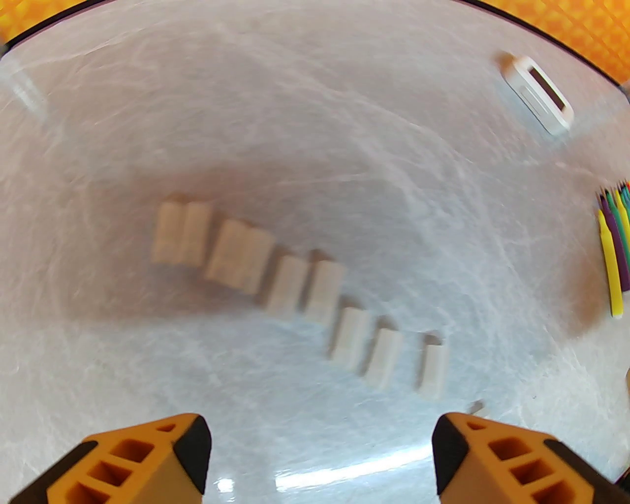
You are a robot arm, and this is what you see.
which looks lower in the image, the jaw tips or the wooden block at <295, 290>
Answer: The jaw tips.
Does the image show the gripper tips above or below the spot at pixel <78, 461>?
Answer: Above.
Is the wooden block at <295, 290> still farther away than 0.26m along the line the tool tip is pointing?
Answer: No.
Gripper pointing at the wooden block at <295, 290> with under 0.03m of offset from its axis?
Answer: Yes.
